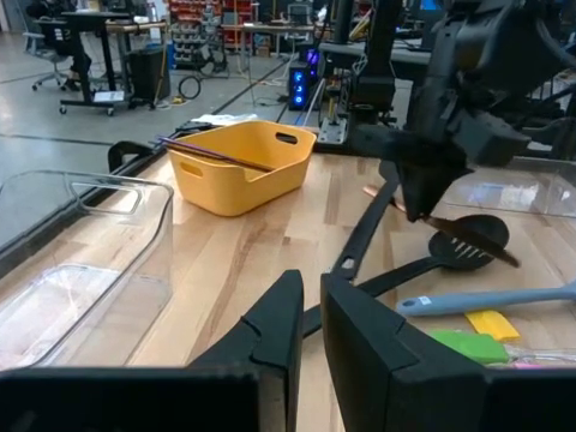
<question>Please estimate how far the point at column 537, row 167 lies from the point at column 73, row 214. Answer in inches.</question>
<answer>approx. 25.5in</answer>
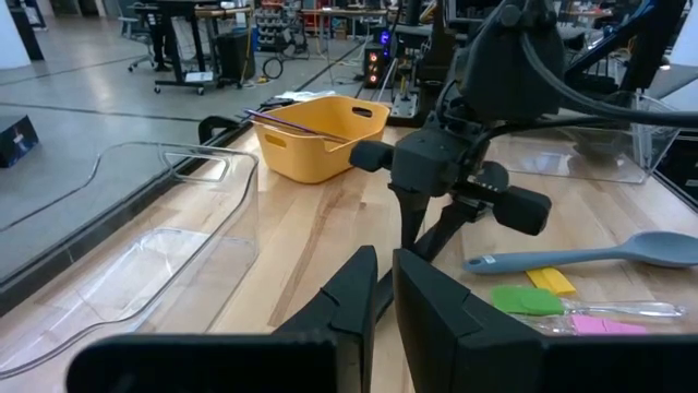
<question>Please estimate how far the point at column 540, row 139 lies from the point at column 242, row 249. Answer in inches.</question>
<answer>approx. 20.8in</answer>
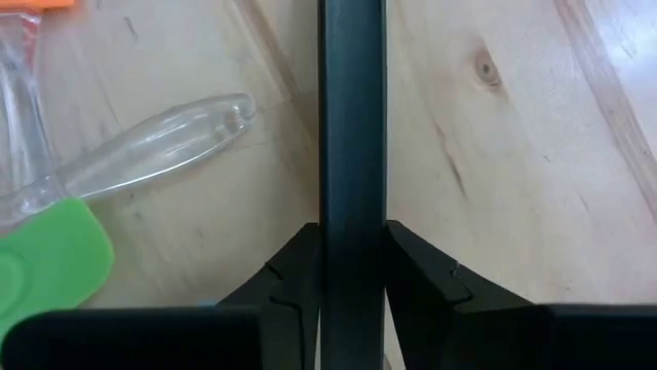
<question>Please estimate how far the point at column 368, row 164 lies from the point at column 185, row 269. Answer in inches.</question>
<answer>approx. 2.9in</answer>
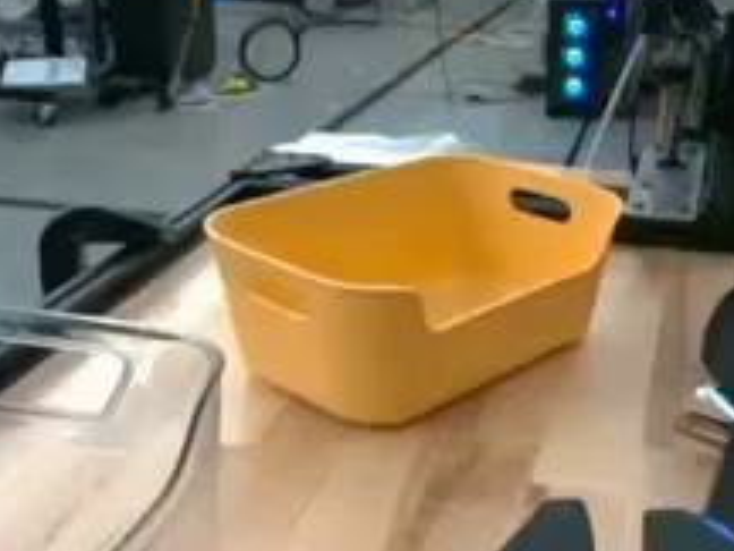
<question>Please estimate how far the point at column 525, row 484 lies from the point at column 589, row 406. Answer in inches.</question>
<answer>approx. 3.1in</answer>
